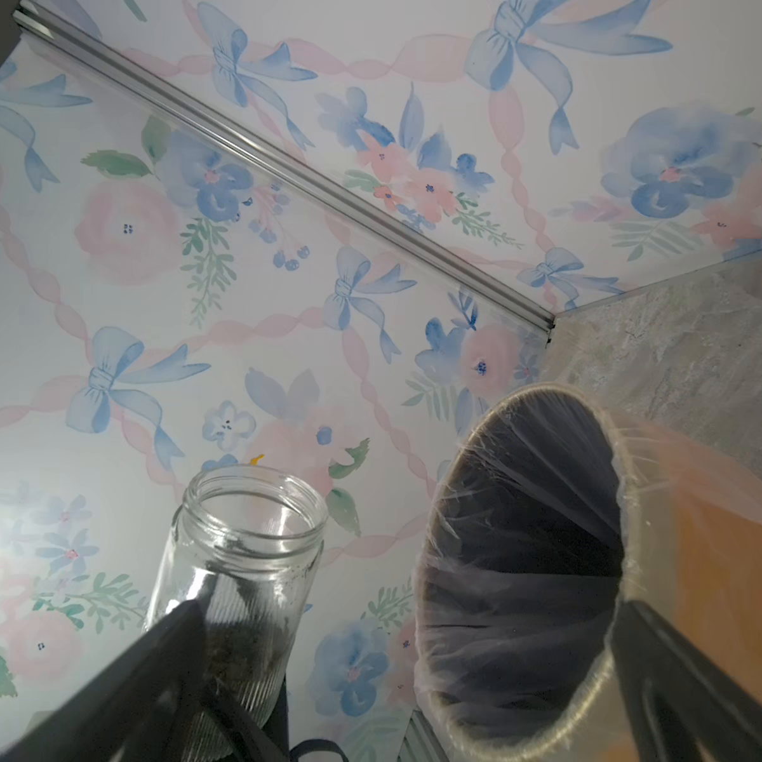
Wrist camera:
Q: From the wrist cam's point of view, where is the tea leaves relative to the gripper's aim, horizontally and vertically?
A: 85 millimetres left / 106 millimetres down
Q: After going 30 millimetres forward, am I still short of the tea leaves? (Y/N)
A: Y
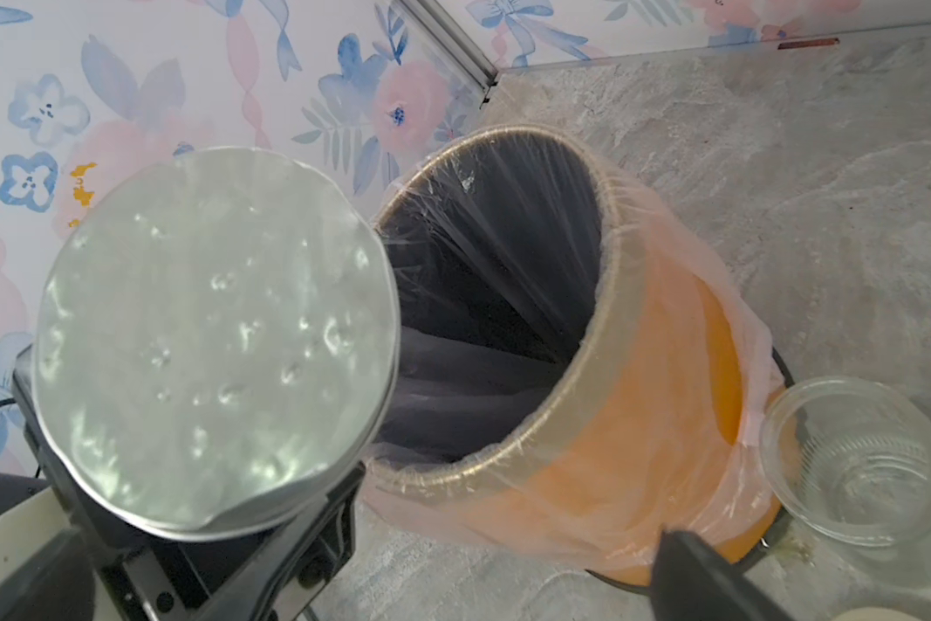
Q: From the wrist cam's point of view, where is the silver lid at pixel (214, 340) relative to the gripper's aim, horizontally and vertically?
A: 39 millimetres left / 10 millimetres up
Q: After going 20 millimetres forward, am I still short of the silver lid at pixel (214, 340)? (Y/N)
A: Y
